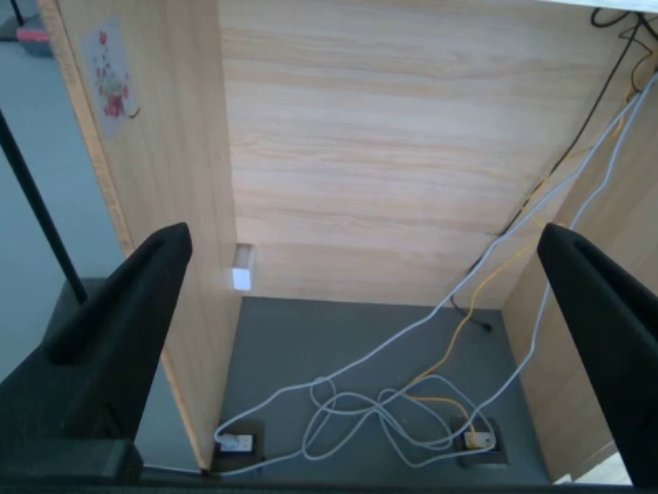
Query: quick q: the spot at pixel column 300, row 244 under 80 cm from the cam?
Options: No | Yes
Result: No
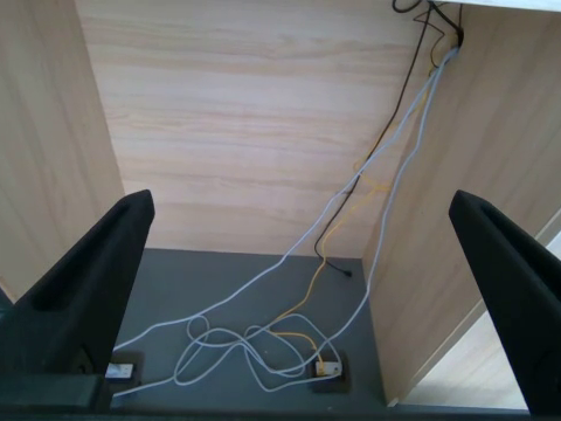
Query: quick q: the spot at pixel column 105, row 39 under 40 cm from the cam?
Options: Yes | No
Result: No
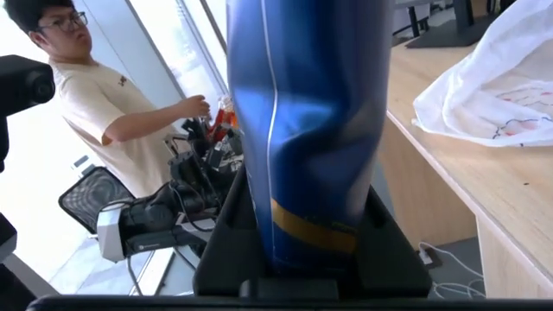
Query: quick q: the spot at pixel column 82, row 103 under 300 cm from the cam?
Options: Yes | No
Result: Yes
